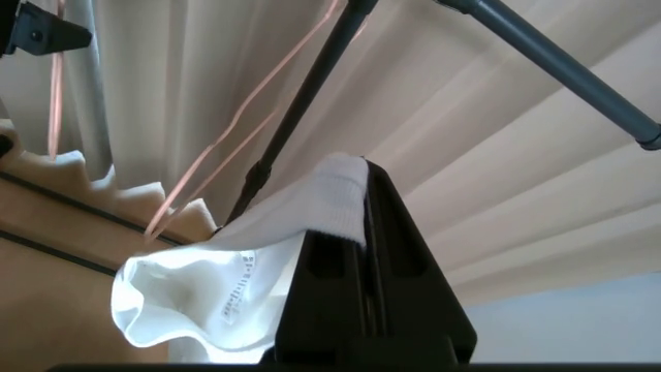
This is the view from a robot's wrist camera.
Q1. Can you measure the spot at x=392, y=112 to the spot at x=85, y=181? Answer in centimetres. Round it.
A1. Best guess: 112 centimetres.

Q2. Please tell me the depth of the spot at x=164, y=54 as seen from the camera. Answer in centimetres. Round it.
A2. I'd estimate 71 centimetres.

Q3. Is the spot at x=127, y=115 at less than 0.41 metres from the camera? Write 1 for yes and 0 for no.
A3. 0

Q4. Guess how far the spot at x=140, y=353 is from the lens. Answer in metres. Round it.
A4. 1.02 metres from the camera.

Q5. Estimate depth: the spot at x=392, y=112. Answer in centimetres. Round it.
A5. The spot at x=392, y=112 sits about 65 centimetres away.

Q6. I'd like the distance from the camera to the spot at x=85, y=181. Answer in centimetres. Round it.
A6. Close to 117 centimetres.

